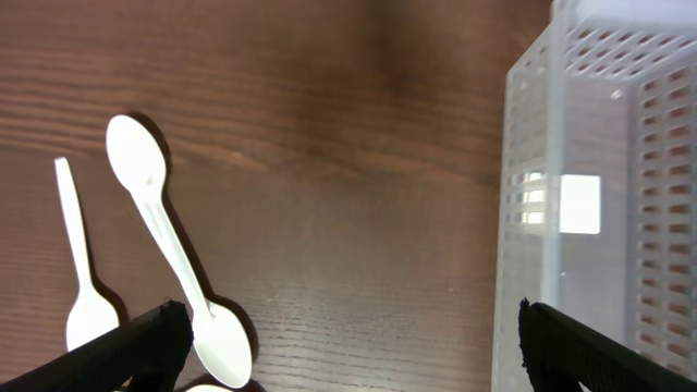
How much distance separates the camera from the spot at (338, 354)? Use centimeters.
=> 26.7 centimeters.
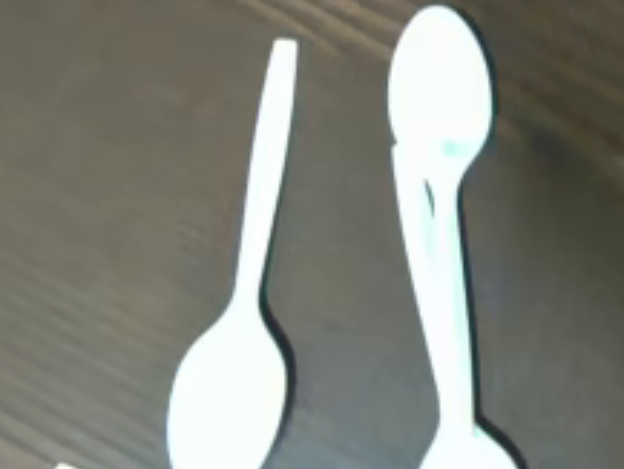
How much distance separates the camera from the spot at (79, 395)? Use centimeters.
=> 35.5 centimeters.
